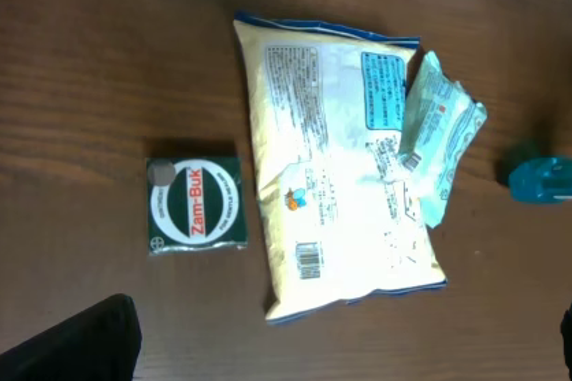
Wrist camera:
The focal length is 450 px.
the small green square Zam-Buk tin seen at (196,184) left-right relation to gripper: Left
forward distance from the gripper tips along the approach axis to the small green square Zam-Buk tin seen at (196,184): 0.187 m
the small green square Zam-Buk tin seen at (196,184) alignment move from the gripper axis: Left by 0.100 m and down by 0.069 m
